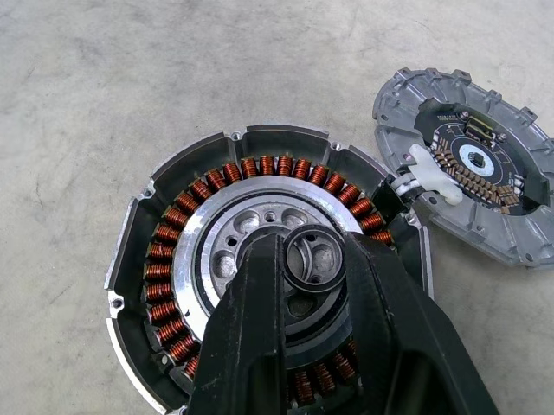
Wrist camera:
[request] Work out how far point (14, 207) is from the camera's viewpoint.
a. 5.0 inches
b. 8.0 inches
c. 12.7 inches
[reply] a
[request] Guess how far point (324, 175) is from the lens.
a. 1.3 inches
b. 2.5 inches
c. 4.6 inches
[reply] c
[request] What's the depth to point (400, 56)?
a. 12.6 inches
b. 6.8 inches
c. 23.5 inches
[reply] b
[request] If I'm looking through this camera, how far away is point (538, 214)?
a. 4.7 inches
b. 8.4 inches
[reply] a
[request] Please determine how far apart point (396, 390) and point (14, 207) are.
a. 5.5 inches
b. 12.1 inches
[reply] a
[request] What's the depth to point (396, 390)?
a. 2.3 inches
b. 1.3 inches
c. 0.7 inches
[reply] a
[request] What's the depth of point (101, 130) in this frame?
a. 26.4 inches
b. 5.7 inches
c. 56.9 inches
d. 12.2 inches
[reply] b
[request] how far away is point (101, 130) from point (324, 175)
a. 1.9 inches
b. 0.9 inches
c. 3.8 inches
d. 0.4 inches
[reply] c
